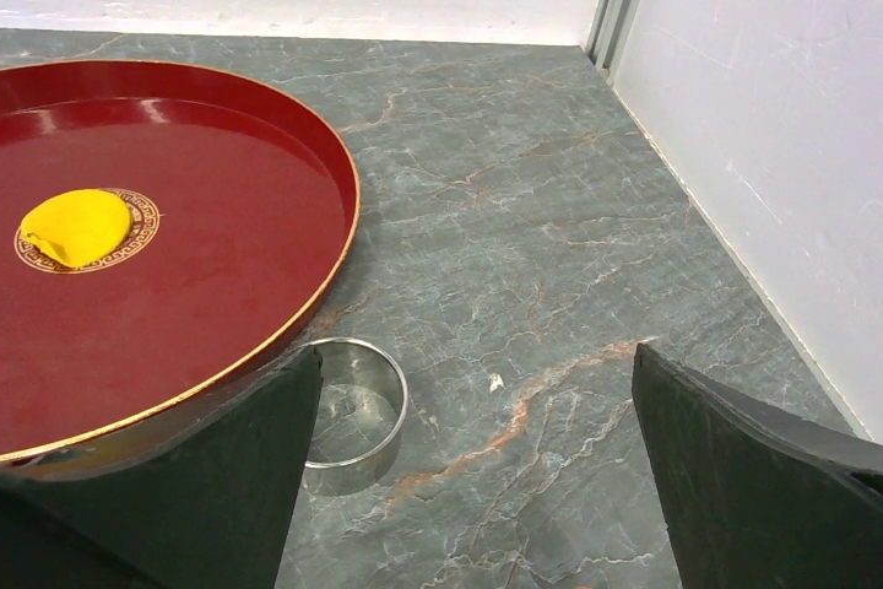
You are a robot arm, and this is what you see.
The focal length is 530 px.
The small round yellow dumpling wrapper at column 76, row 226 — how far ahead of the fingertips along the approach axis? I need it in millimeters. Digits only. 131
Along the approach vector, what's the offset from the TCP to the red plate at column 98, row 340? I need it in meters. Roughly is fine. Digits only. 0.06
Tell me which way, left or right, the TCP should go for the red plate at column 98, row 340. left
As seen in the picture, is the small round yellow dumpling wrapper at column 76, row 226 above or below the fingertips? above
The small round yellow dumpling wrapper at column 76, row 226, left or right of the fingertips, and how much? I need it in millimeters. 221 to the left
